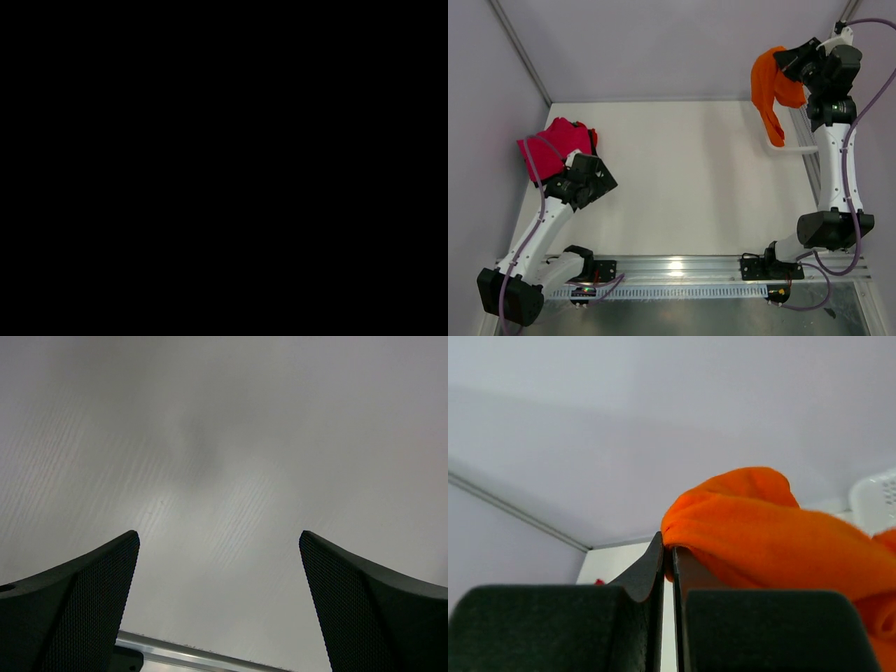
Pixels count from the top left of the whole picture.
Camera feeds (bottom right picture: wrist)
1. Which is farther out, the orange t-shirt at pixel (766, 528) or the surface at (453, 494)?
the surface at (453, 494)
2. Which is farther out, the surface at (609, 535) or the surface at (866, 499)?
the surface at (609, 535)
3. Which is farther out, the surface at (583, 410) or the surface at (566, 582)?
the surface at (566, 582)
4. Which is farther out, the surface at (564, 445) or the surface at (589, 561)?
the surface at (589, 561)
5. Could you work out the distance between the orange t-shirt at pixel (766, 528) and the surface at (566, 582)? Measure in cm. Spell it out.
one hundred three centimetres
